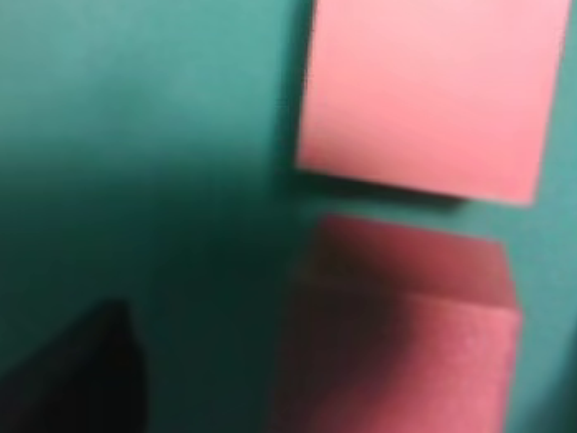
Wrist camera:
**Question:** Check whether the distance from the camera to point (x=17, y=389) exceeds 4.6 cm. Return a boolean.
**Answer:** true

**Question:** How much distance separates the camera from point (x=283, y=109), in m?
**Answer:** about 0.132 m

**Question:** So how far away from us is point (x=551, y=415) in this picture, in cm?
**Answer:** about 13.5 cm

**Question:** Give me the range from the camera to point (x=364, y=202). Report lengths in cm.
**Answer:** about 13.2 cm

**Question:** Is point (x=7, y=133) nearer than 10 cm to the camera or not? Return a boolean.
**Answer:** false

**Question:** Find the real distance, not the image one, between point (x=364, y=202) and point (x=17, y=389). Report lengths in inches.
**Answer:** about 2.3 in

